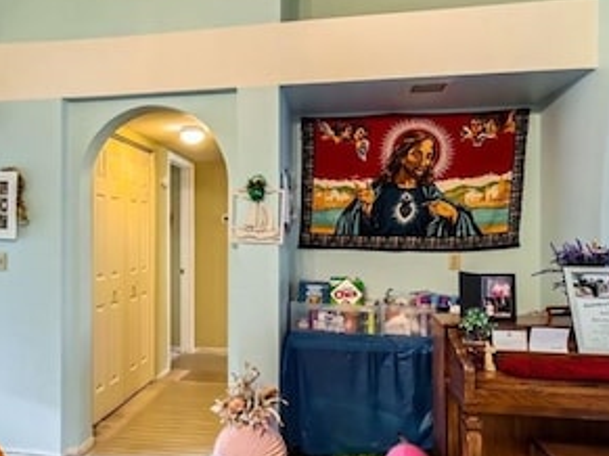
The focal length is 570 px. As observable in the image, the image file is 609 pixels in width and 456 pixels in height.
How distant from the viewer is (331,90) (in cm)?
322

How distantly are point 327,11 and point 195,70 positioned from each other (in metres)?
1.24

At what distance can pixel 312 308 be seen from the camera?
3455mm

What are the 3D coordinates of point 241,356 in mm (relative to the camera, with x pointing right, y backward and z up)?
(-363, -3078, -713)

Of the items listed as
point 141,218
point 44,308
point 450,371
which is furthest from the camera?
point 141,218

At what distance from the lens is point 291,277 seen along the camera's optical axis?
371 centimetres

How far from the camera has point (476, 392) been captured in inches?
86.7

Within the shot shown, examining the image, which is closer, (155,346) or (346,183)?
(346,183)

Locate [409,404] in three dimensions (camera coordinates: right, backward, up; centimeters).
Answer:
(56, -322, -99)

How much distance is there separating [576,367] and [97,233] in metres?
2.84

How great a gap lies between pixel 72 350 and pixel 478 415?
220 cm

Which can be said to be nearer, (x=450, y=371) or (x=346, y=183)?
(x=450, y=371)

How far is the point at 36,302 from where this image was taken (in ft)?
10.1

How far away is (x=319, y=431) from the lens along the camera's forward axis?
321 centimetres

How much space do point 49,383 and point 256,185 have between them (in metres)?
1.64

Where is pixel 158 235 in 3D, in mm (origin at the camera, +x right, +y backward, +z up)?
(-1376, -5091, -73)

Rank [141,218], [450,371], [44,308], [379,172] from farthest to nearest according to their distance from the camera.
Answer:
[141,218] > [379,172] > [44,308] > [450,371]

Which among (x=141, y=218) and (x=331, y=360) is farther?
(x=141, y=218)

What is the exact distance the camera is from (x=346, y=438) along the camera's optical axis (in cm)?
322

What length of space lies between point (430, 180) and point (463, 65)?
0.90 meters

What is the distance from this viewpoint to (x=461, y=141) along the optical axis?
375 cm

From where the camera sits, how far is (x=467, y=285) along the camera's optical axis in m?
3.18

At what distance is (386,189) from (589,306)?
5.24 feet
